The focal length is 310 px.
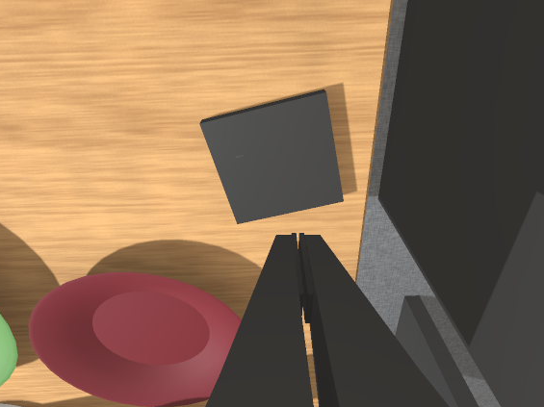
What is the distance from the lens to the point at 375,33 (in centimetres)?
14.0

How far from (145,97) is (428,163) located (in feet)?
2.667

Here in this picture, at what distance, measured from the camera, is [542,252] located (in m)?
0.484

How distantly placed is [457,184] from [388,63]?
0.483 metres

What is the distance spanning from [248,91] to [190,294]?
0.452 feet

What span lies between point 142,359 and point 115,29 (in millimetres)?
247

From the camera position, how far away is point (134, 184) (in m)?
0.182

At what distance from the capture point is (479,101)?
0.594 metres

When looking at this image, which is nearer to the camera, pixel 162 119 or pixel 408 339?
pixel 162 119

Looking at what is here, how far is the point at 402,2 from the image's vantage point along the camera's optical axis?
33.97 inches

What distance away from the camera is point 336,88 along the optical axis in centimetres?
15.3

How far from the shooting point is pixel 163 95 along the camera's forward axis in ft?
0.506

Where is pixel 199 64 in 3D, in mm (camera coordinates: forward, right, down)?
(146, -35, -67)

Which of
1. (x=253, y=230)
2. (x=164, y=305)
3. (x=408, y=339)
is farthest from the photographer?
(x=408, y=339)

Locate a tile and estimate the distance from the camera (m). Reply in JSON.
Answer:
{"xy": [275, 157], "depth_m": 0.166}

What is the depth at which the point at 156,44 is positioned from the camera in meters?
0.141

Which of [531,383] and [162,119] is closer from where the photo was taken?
[162,119]

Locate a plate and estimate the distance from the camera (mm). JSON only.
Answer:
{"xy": [134, 338], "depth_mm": 252}

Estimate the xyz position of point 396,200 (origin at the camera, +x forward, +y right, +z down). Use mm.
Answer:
(1047, 420, -12)
